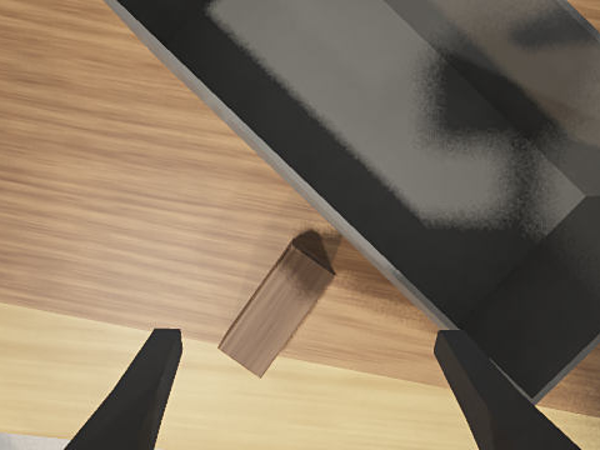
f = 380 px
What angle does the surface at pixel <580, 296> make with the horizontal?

around 90°

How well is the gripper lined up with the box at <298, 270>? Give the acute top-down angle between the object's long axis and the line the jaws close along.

around 56°

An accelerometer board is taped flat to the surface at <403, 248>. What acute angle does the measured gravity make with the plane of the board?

around 90°

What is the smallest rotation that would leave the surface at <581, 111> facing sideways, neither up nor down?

around 0°

